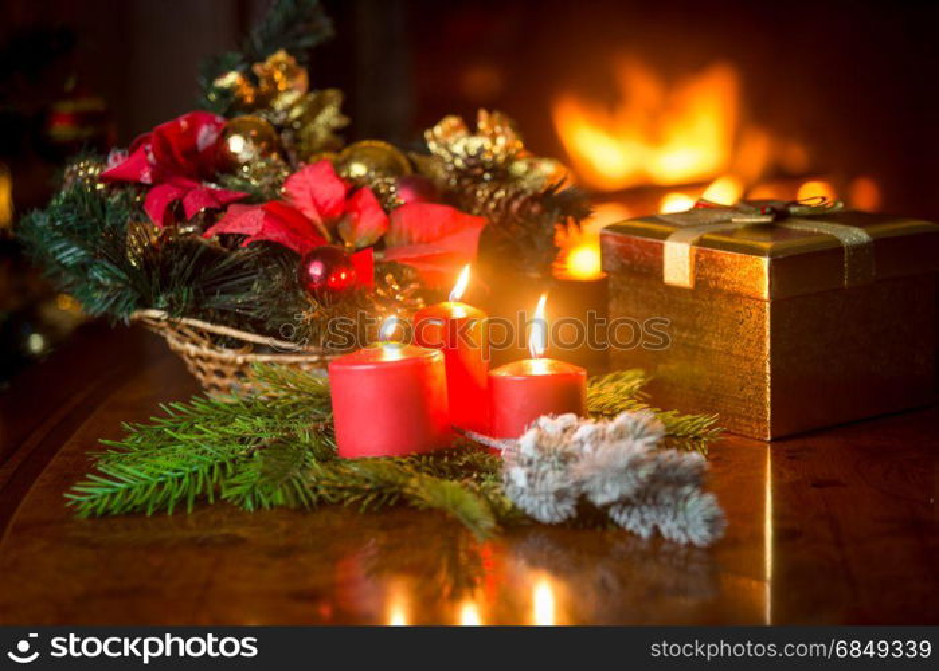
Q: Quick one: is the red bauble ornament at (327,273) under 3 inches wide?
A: Yes.
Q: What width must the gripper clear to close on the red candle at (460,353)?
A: 1.7 inches.
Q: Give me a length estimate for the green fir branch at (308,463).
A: 15.7 inches.
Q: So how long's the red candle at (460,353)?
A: 3.9 inches.
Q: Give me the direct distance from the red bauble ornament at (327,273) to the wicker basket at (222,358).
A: 4.6 inches.
